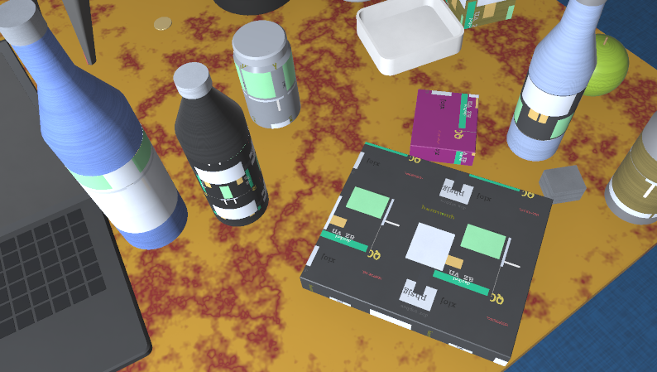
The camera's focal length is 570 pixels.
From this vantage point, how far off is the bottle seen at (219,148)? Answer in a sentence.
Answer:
The bottle seen at (219,148) sits about 52.2 cm away.
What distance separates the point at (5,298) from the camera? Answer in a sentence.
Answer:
It's about 60.4 cm away.
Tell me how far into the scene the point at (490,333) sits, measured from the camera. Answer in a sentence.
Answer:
It's roughly 53.3 cm from the lens.
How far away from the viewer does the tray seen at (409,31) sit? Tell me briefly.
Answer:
78.5 cm, roughly.
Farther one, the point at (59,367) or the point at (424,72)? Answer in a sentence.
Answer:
The point at (424,72) is the more distant one.
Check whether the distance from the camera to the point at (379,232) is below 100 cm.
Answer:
yes
